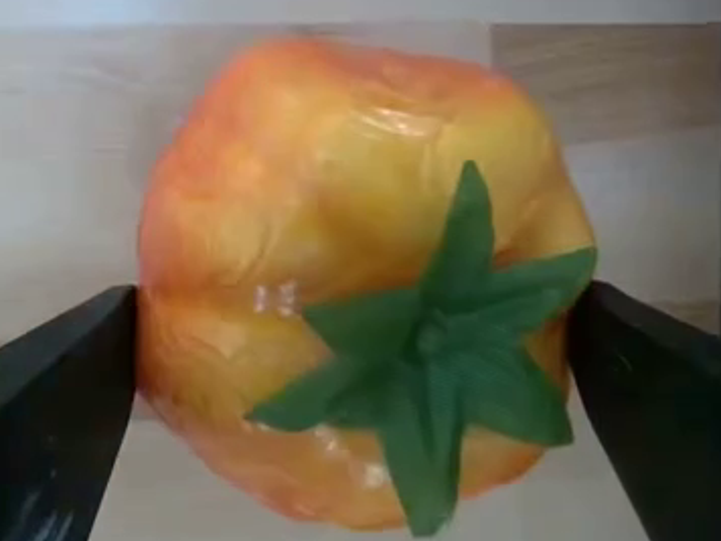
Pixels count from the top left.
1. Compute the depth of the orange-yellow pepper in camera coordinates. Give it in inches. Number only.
3.6
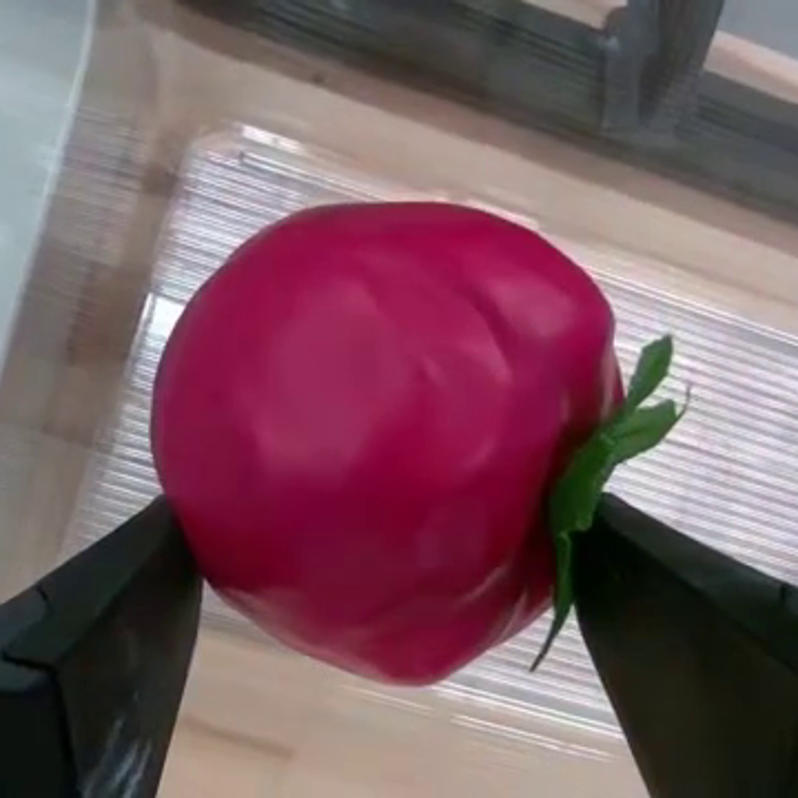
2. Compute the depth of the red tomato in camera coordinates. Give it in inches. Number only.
3.0
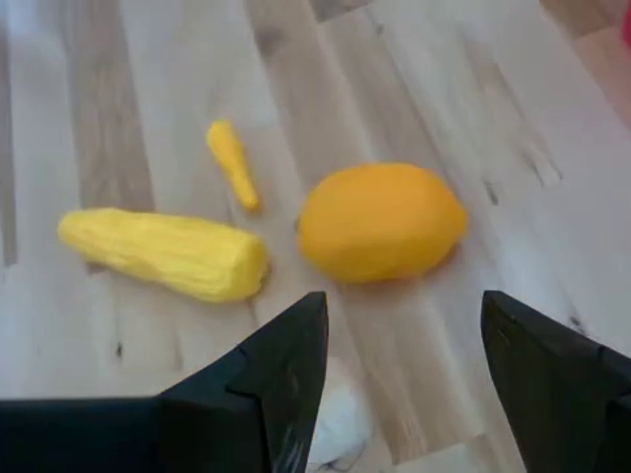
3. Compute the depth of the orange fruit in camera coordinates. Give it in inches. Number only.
6.9
